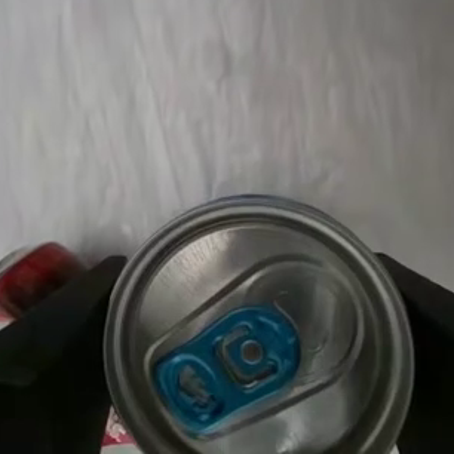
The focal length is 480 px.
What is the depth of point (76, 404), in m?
0.071
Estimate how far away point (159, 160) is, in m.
0.219
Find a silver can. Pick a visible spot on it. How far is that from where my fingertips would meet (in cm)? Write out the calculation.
Where the fingertips would meet: pixel (229, 275), depth ≈ 11.0 cm
Silver can: pixel (258, 337), depth ≈ 7.7 cm
Ahead = object depth - fingertip depth = 7.7 - 11.0 = -3.3 cm
Right of the fingertips ≈ 0.2 cm
Down from the fingertips ≈ 0.4 cm
Straight-line distance = √(ahead² + right² + down²) = √((-3.3)² + 0.2² + 0.4²) = 3.3 cm
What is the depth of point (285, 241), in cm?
7.8
